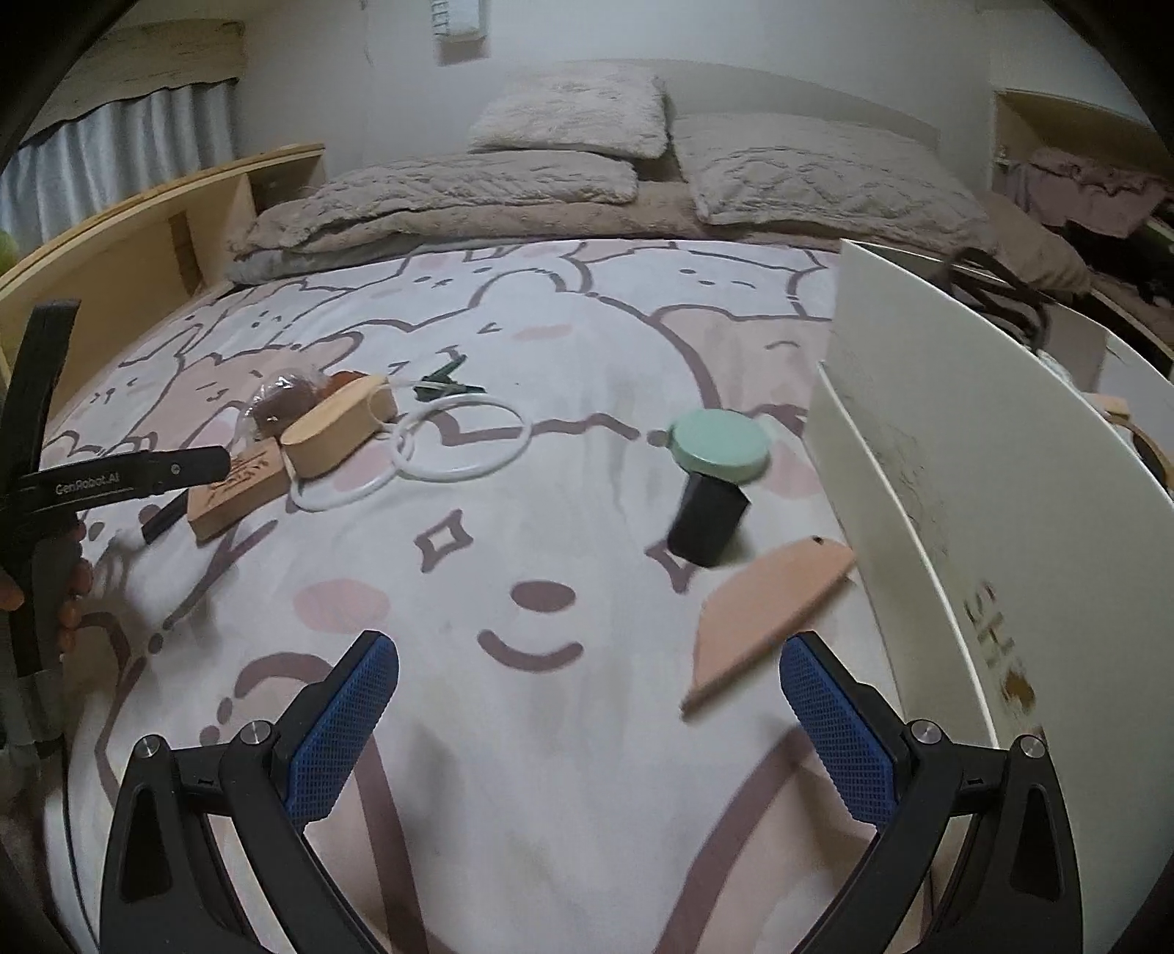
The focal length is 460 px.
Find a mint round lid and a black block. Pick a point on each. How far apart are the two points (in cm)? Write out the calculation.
Mint round lid: at (723, 445), depth ~ 21.4 cm
Black block: at (709, 525), depth ~ 17.0 cm
Offset across the image ~ 4.2 cm
Depth offset = 21.4 - 17.0 = 4.4 cm
Distance = sqrt(offset across the image**2 + depth offset**2) = sqrt(4.2**2 + 4.4**2) = 6.1 cm
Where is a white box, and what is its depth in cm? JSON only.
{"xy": [954, 441], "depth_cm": 10.3}
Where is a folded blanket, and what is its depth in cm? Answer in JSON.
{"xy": [514, 184], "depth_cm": 61.5}
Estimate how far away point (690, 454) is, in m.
0.209
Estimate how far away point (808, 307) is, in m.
0.386
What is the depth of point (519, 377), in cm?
28.9
